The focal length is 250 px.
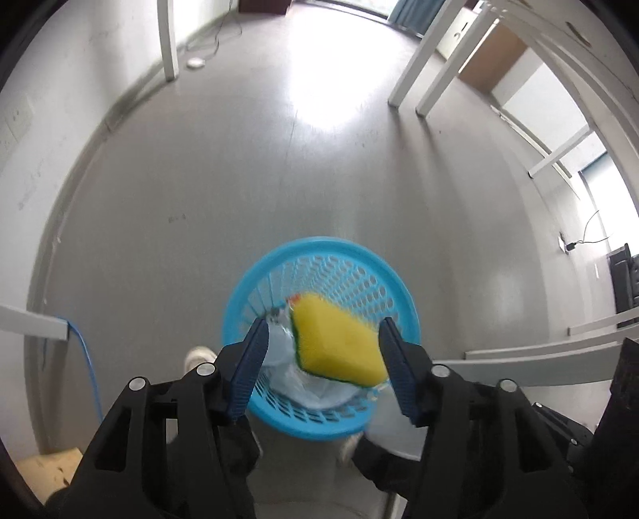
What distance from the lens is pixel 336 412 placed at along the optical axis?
1.044 ft

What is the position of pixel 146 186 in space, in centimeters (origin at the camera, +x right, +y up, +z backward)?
(-50.0, 22.3, -54.3)

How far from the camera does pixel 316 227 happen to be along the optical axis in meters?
0.627

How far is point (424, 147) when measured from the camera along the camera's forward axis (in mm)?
864

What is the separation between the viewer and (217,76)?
74.5 cm

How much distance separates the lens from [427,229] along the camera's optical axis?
0.719 metres

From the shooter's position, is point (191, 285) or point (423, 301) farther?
point (423, 301)

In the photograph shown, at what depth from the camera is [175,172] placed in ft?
1.893

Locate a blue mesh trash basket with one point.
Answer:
(383,272)

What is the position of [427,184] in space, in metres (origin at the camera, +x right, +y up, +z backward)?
(0.379, 0.287, -0.789)

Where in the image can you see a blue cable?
(94, 383)

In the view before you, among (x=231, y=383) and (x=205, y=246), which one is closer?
(x=231, y=383)

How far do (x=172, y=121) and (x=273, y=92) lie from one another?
40.2cm

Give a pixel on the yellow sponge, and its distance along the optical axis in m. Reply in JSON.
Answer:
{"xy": [336, 343], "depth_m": 0.154}

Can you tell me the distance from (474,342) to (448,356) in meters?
0.126

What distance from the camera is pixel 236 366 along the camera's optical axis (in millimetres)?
89

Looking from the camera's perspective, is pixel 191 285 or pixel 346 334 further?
pixel 191 285

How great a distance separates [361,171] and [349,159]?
0.056m

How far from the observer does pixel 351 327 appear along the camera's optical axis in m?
0.179

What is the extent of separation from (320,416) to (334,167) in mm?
651
